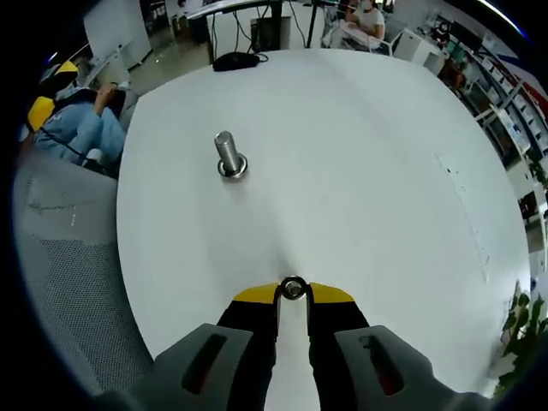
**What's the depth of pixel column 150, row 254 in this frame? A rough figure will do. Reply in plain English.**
Pixel column 150, row 254 appears at a camera distance of 7 inches.

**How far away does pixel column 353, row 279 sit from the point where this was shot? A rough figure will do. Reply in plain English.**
Measured from the camera, pixel column 353, row 279 is 7 inches away.

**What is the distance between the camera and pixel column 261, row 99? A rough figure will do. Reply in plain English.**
Along the camera's viewing axis, pixel column 261, row 99 is 11 inches out.

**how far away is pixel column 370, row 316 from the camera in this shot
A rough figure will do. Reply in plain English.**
The range from the camera to pixel column 370, row 316 is 6 inches.

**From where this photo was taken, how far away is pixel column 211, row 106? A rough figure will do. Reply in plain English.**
Pixel column 211, row 106 is at a depth of 11 inches.

